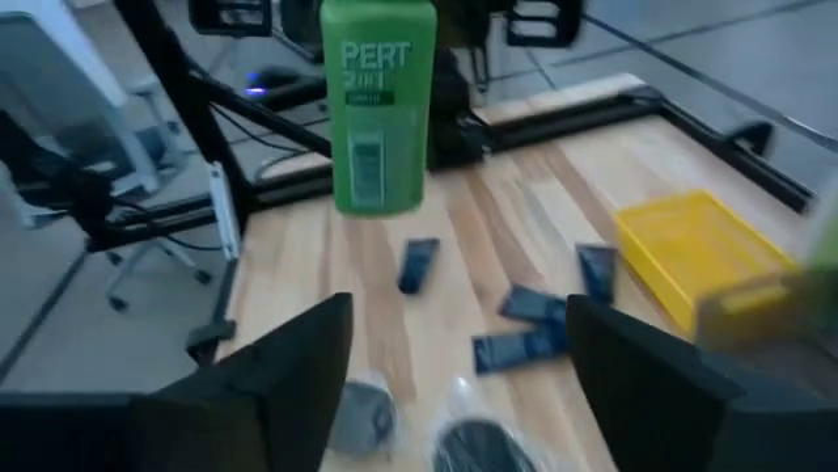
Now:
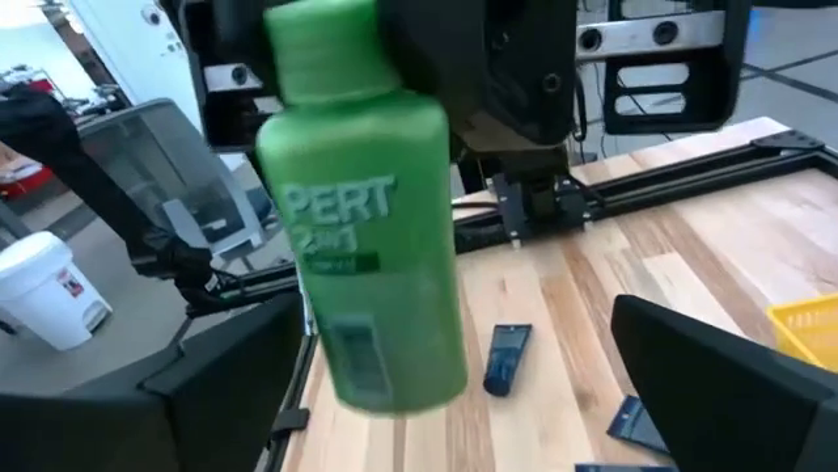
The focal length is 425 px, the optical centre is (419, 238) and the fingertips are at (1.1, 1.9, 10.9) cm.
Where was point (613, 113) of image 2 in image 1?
[510, 32]
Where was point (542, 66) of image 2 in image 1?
out of view
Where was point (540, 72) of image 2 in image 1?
out of view
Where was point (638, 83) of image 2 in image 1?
[526, 13]
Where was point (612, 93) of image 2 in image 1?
[510, 16]
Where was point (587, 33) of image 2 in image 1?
out of view
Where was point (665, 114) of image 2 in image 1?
[543, 38]
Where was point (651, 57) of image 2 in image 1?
out of view
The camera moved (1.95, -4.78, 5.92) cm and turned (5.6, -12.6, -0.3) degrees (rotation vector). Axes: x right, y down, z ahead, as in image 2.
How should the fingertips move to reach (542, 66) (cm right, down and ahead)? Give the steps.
Match in image 1: out of view, so can't triangulate
Depth ≈ 12.0 cm
Right of the camera = (x - centre x) * depth / focal length = (542 - 419) * 12.0 / 425 = 3.5 cm
Down from the camera = (y - centre y) * depth / focal length = (66 - 238) * 12.0 / 425 = -4.9 cm
From the fingertips = (right, down, depth) - fingertips = (3.5, -4.9, 12.0) - (1.1, 1.9, 10.9) = (2.4, -6.8, 1.1) cm
Is that point where the fingertips would close? no
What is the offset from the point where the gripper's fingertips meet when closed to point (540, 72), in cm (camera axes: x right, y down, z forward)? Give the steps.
Match in image 1: out of view, so can't triangulate
Depth ≈ 12.0 cm
Right of the camera = (x - centre x) * depth / focal length = (540 - 419) * 12.0 / 425 = 3.4 cm
Down from the camera = (y - centre y) * depth / focal length = (72 - 238) * 12.0 / 425 = -4.7 cm
From the fingertips = (right, down, depth) - fingertips = (3.4, -4.7, 12.0) - (1.1, 1.9, 10.9) = (2.3, -6.6, 1.1) cm
Is that point where the fingertips would close? no
